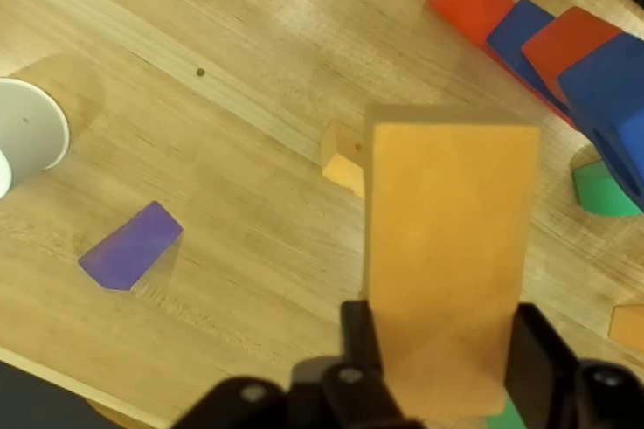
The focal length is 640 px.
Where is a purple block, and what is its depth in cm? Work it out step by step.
Position in the image: (130, 247)
Endpoints: (97, 281), (167, 212)
Size in pixels = √((167 − 97)² + (281 − 212)²) = 98 px
Physical size ≈ 9.0 cm
Distance = focal length × physical size ÷ size in pixels = 640 × 9.0 ÷ 98 = 58.8 cm
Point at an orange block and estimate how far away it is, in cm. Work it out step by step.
Position in the image: (453, 257)
Endpoints: (364, 258), (522, 270)
Size in pixels = √((522 − 364)² + (270 − 258)²) = 158 px
Physical size ≈ 4.0 cm
Distance = focal length × physical size ÷ size in pixels = 640 × 4.0 ÷ 158 = 16.2 cm
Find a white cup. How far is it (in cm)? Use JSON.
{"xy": [24, 129], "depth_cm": 47.6}
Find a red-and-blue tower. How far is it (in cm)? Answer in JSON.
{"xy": [640, 107], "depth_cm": 24.8}
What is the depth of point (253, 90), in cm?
51.6
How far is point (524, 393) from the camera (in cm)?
15.4
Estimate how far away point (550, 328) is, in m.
0.150
